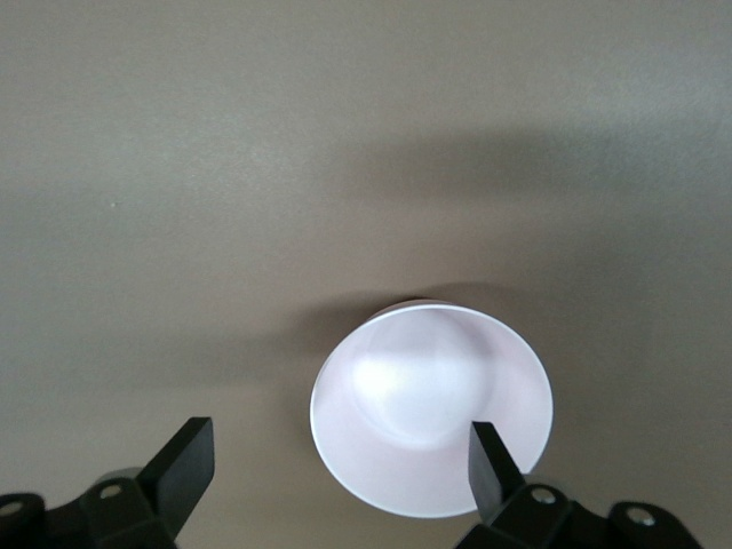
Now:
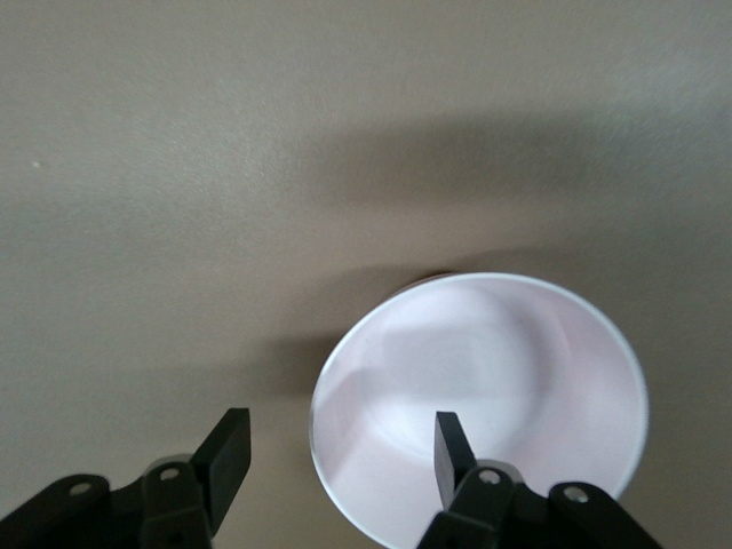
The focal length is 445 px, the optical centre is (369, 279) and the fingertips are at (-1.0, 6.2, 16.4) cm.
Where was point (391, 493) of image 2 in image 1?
[366, 461]
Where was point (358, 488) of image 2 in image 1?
[341, 455]
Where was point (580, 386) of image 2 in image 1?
[514, 391]
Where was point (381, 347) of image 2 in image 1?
[366, 352]
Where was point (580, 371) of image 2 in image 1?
[514, 381]
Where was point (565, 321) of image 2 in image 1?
[506, 345]
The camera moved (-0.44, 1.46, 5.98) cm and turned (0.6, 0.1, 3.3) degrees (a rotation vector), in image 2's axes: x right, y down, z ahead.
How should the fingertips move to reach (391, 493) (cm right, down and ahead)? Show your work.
Match in image 1: (366, 461)
Lens distortion: small
With the camera's turn undone = (366, 461) rotated by (-0.6, -0.1, -3.3) degrees = (376, 466)
Disparity in y = 466 − 493 = -27 px
Pixels from centre = 466 − 279 = 187 px
Depth = (focal length × move down − pixels from centre × move ahead) / disparity = (445 × 1.46 − 187 × 5.98) / (-27) = (649.7 − 1118.26) / (-27) = -468.56 / (-27) = 17.4 cm
Right of the camera = (x − centre x) × depth / focal length = (391 − 369) × 17.4 / 445 = 0.9 cm
Down from the camera = (y − centre y) × depth / focal length = (493 − 279) × 17.4 / 445 = 8.4 cm
From the fingertips = (right, down, depth) − fingertips = (0.9, 8.4, 17.4) − (-1.0, 6.2, 16.4) = (1.9, 2.2, 1.0) cm
Between the fingers? no
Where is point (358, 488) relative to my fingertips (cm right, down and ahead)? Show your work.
Match in image 1: (341, 455)
Lens distortion: small
With the camera's turn undone = (341, 455) rotated by (-0.6, -0.1, -3.3) degrees = (350, 462)
Disparity in y = 462 − 488 = -26 px
Pixels from centre = 462 − 279 = 183 px
Depth = (focal length × move down − pixels from centre × move ahead) / disparity = (445 × 1.46 − 183 × 5.98) / (-26) = (649.7 − 1094.34) / (-26) = -444.64 / (-26) = 17.1 cm
Right of the camera = (x − centre x) × depth / focal length = (358 − 369) × 17.1 / 445 = -0.4 cm
Down from the camera = (y − centre y) × depth / focal length = (488 − 279) × 17.1 / 445 = 8.0 cm
From the fingertips = (right, down, depth) − fingertips = (-0.4, 8.0, 17.1) − (-1.0, 6.2, 16.4) = (0.6, 1.8, 0.7) cm
Between the fingers? no
